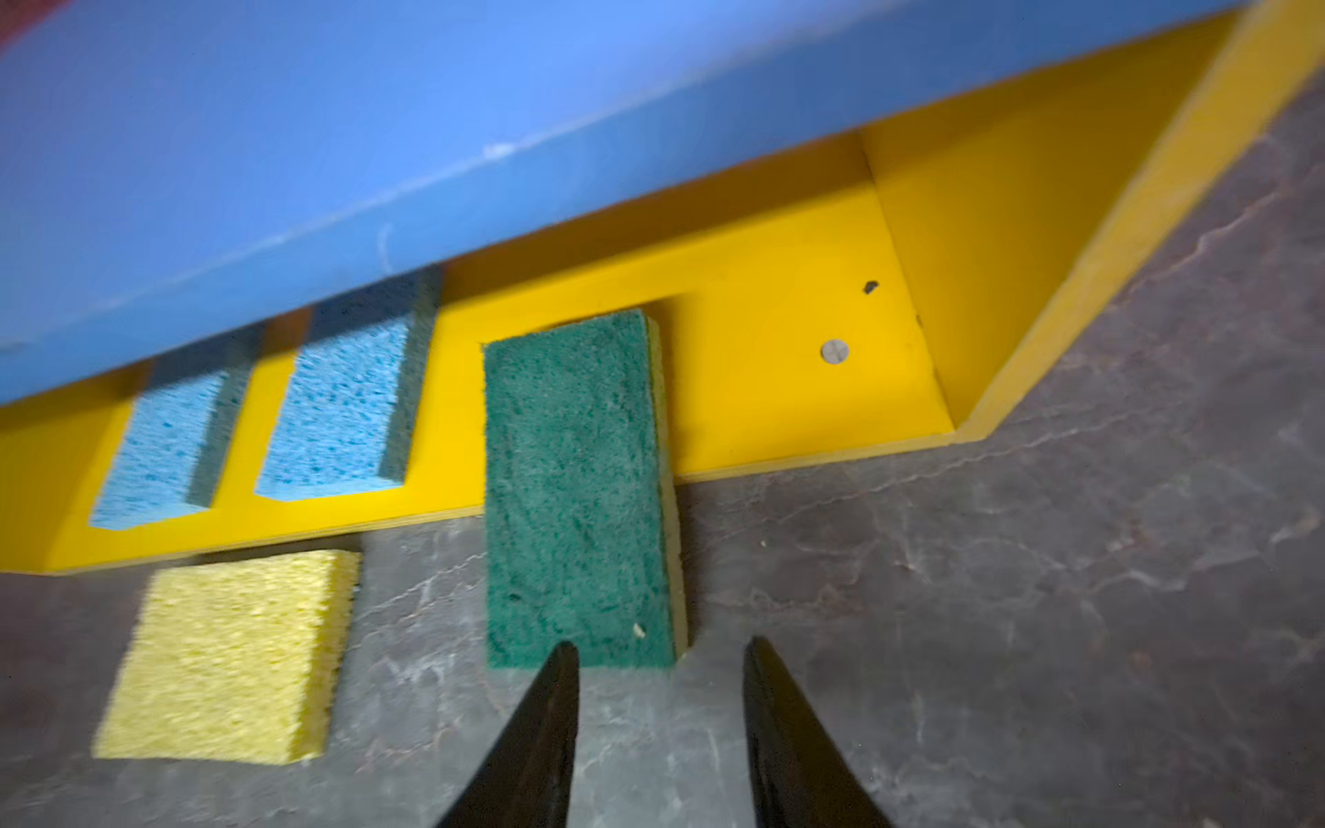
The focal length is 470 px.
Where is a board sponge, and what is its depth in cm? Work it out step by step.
Pixel: (582, 498)
Opposite edges: (485, 492), (672, 487)
Size in the image = sqrt((672 - 485)^2 + (492 - 487)^2) = 187 px
True size ≈ 7.3 cm
Distance from the camera = focal length * true size / size in the image = 470 * 7.3 / 187 = 18.3 cm
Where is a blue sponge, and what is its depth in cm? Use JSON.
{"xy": [337, 450], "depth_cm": 21.4}
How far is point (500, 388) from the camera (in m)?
0.187
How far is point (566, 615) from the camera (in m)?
0.162
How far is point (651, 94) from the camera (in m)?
0.053
